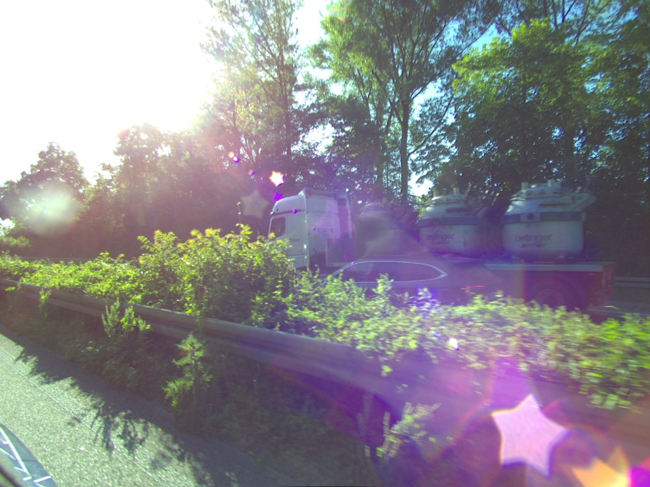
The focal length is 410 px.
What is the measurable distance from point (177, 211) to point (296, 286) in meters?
35.7

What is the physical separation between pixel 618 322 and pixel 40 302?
9.42m

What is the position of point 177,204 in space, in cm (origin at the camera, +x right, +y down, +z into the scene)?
(-1330, -339, 3677)

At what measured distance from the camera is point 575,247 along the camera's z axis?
9441mm

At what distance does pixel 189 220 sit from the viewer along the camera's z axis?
35.8m

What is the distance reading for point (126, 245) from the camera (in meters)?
43.2

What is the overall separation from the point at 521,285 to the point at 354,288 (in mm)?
3030

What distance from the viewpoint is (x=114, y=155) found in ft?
142

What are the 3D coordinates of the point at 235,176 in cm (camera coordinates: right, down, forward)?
(-795, -581, 3628)

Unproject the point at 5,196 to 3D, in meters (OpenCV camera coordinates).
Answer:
(-46.95, -6.73, 60.40)

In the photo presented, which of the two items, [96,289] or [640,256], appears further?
[640,256]

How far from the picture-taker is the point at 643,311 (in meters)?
2.72

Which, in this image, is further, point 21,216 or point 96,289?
point 21,216

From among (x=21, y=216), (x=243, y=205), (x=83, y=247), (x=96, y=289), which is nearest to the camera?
(x=96, y=289)

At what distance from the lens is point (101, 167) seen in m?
45.2

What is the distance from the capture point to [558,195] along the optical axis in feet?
34.9

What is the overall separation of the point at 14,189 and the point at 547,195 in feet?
234

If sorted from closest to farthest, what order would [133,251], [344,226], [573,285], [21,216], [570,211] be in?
1. [573,285]
2. [570,211]
3. [344,226]
4. [133,251]
5. [21,216]

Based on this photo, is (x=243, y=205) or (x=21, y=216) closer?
(x=243, y=205)

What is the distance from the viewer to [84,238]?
4917 centimetres

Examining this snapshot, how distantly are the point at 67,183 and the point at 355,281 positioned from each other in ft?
217

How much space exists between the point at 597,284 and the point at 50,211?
66.6 metres

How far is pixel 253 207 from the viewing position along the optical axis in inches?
1116
